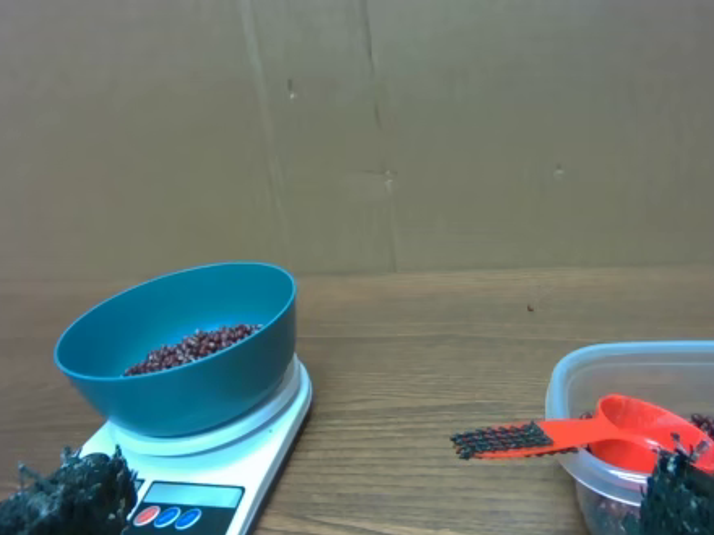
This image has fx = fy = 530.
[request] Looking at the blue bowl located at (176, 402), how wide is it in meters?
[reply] 0.138 m
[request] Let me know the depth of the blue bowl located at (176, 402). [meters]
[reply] 0.318 m
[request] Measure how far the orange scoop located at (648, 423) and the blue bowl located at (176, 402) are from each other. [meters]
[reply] 0.278 m
